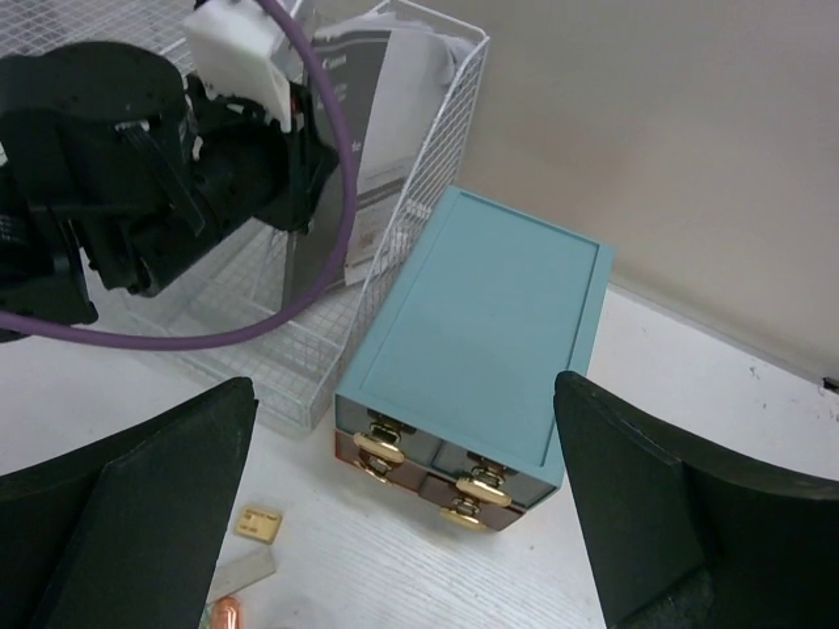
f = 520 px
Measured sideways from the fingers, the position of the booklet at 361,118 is 3.9 cm left.
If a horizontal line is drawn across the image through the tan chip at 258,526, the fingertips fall above it.
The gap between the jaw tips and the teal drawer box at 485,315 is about 26.1 cm.
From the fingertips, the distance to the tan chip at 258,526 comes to 33.7 cm.
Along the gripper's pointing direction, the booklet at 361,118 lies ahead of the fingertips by 28.5 cm.
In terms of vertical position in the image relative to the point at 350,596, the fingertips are further up.
